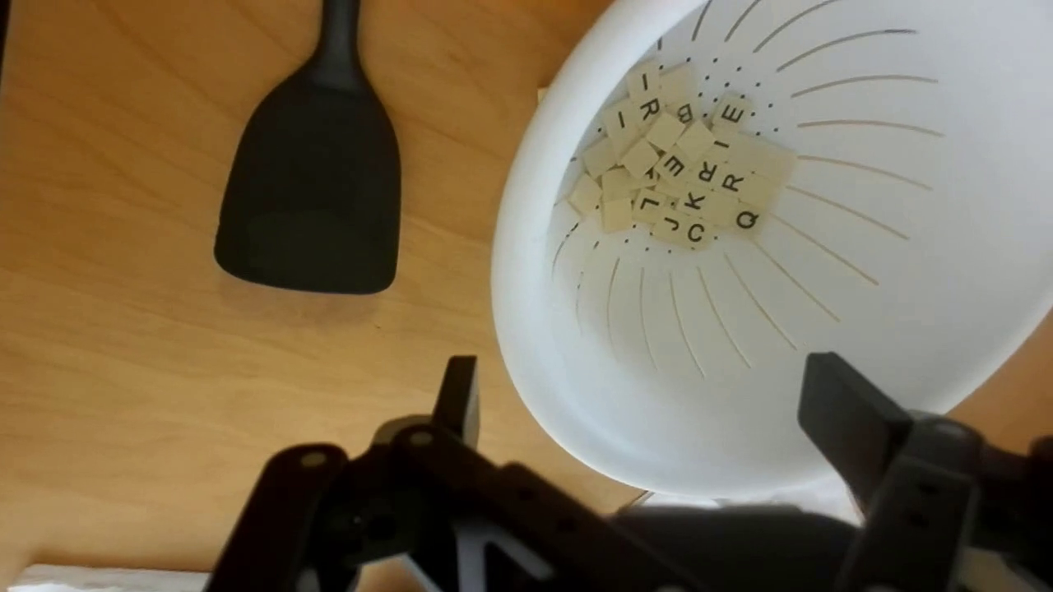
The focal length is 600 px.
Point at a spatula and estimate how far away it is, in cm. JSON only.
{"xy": [316, 196], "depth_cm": 32.5}
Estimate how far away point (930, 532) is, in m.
0.082
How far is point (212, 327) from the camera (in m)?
0.387
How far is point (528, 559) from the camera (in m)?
0.082
